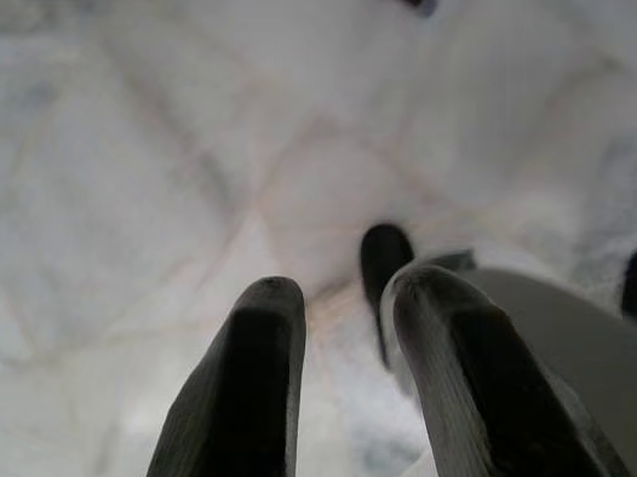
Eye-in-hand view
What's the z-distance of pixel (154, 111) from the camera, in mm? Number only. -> 675
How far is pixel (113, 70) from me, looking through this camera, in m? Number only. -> 0.679
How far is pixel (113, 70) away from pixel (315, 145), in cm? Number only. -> 29.9
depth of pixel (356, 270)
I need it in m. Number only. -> 0.660
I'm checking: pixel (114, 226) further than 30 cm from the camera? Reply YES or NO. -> YES.
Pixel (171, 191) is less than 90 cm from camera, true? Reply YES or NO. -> YES.
